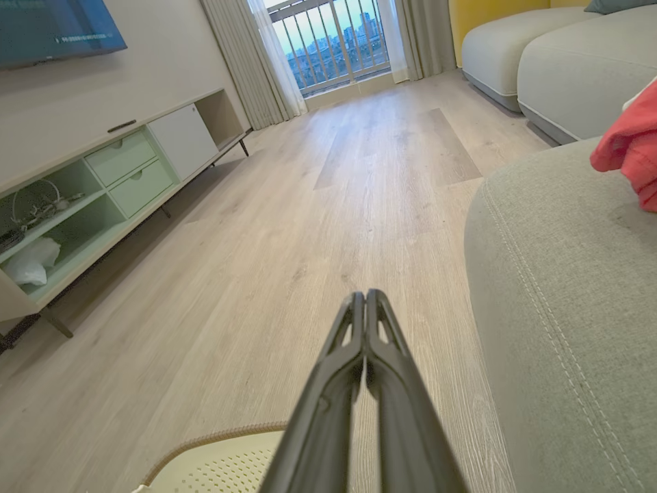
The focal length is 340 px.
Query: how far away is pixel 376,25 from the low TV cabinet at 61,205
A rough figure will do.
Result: Close to 11 feet.
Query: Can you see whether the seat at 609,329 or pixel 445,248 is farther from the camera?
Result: The more distant is pixel 445,248.
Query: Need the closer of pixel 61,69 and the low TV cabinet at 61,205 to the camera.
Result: It looks like the low TV cabinet at 61,205 is nearer.
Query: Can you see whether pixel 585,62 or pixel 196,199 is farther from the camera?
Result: I'd go with pixel 196,199.
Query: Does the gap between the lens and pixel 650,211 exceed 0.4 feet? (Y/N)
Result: Y.
